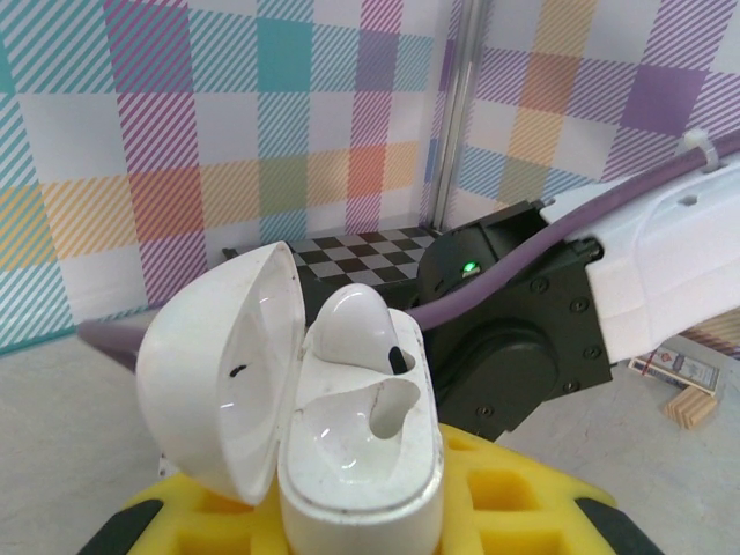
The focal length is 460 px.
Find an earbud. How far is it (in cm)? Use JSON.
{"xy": [353, 326], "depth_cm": 7.1}
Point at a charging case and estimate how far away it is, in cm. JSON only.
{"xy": [315, 404], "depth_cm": 6.2}
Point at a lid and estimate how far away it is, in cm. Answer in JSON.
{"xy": [216, 367], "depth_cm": 4.9}
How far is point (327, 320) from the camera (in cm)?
7.2
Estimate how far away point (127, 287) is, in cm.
57.3
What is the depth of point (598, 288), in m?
0.15
